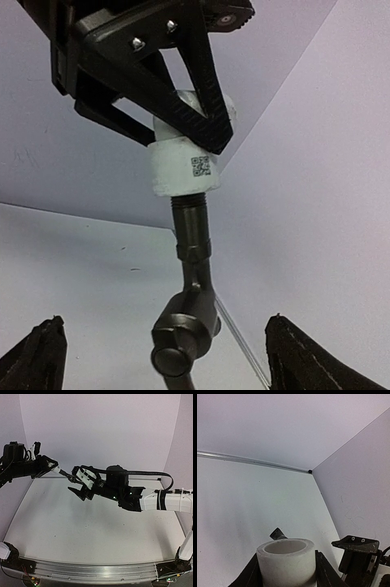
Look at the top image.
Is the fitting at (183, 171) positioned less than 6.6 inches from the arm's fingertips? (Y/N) Y.
